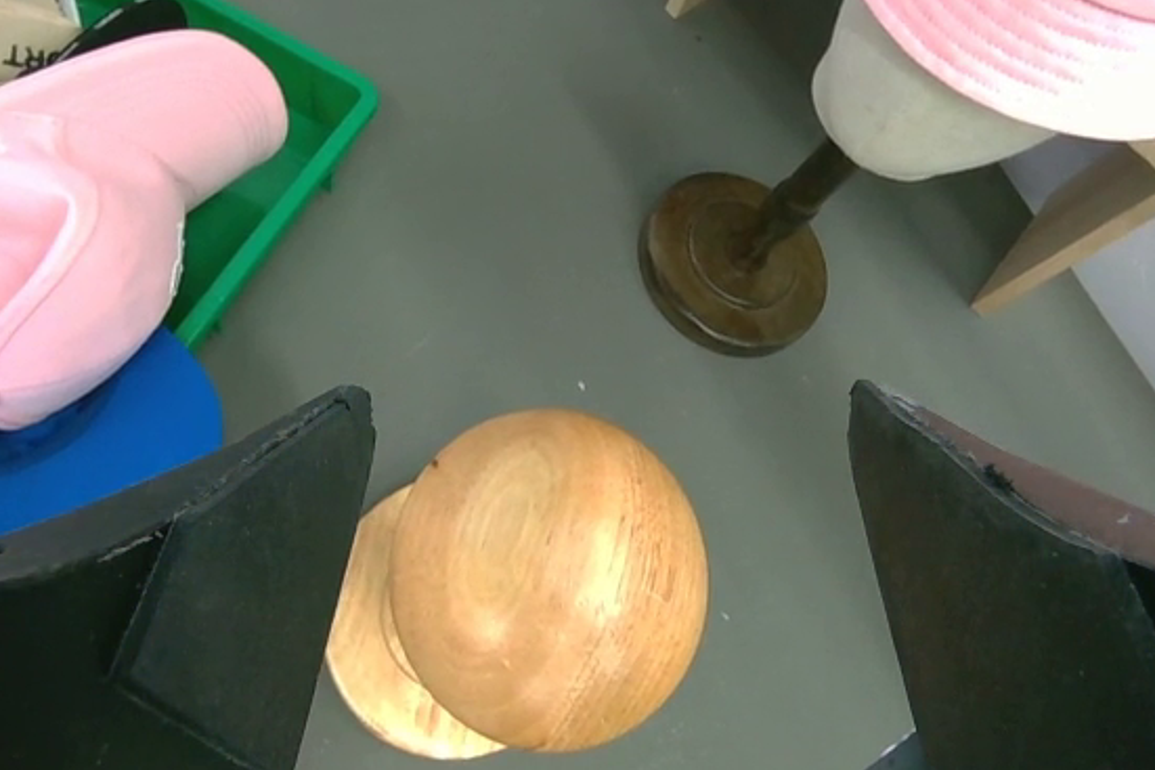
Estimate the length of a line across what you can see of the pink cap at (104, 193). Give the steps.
True size ≈ 15.9 cm
Edge pixels: (104, 47), (104, 378)
Size in pixels = 378 − 47 = 331 px
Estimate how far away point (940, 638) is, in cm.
10.7
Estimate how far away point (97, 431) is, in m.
0.397
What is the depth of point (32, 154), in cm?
35.2
